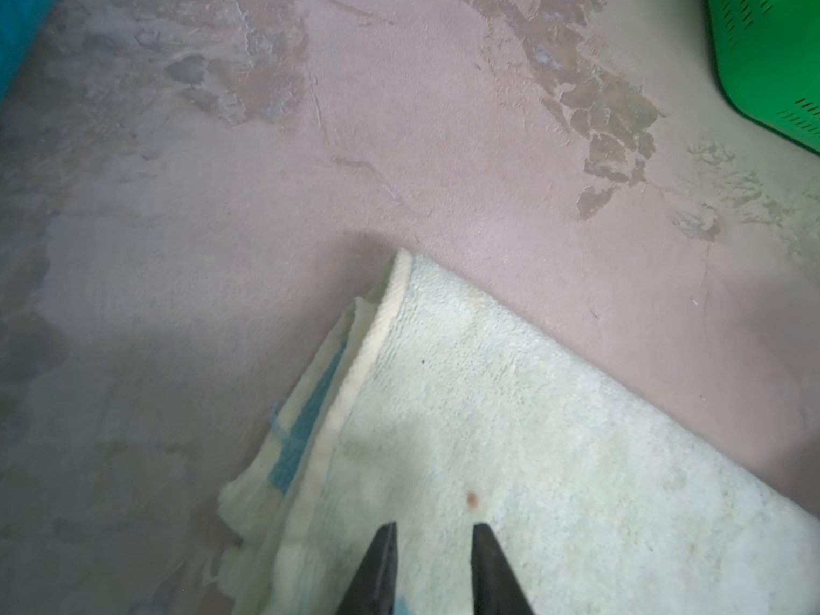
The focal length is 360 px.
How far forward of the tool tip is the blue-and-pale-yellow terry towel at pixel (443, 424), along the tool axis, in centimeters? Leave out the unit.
3.6
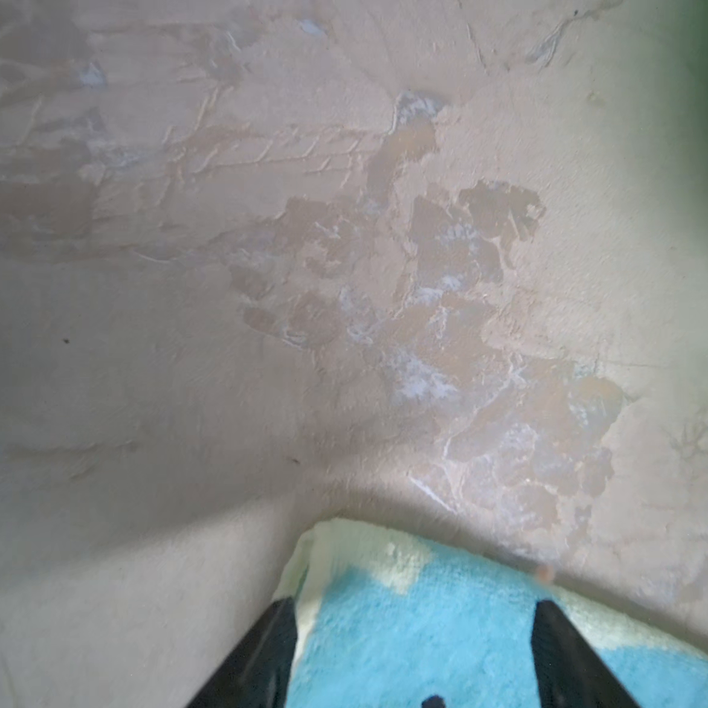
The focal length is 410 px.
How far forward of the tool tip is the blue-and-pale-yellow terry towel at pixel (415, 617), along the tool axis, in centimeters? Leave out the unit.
2.0
